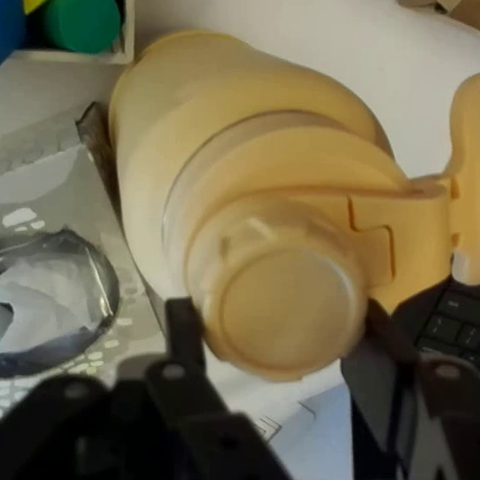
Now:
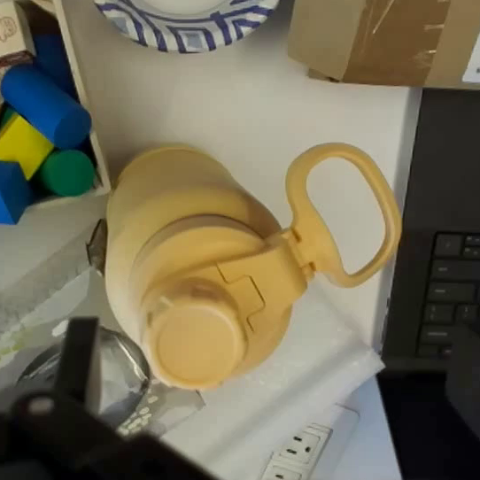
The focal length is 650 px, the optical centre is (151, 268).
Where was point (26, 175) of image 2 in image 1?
[25, 6]
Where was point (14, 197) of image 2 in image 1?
[3, 30]
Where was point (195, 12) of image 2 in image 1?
out of view
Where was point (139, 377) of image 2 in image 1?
[103, 311]
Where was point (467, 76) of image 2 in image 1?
out of view
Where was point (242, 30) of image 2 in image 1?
out of view
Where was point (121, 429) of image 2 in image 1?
[61, 370]
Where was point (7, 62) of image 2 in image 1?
out of view
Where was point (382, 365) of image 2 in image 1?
hidden
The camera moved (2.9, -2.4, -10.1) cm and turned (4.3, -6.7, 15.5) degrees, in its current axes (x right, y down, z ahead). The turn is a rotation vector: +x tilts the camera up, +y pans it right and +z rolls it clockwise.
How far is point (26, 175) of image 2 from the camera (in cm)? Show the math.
In image 1: (25, 6)
Lens distortion: small
With the camera's turn undone = (25, 6) rotated by (-4.3, 6.7, -15.5) degrees = (48, 96)
Disparity in y = 96 - 175 = -79 px
Pixels from centre = 96 - 268 = -172 px
Depth = (focal length * move down - pixels from centre * move ahead) / disparity = (650 * (-2.4) - (-172) * (-10.1)) / (-79) = (-1560 - 1737.2) / (-79) = -3297.2 / (-79) = 41.7 cm
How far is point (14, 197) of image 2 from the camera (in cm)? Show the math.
In image 1: (3, 30)
Lens distortion: small
With the camera's turn undone = (3, 30) rotated by (-4.3, 6.7, -15.5) degrees = (34, 124)
Disparity in y = 124 - 197 = -73 px
Pixels from centre = 124 - 268 = -144 px
Depth = (focal length * move down - pixels from centre * move ahead) / disparity = (650 * (-2.4) - (-144) * (-10.1)) / (-73) = (-1560 - 1454.4) / (-73) = -3014.4 / (-73) = 41.3 cm
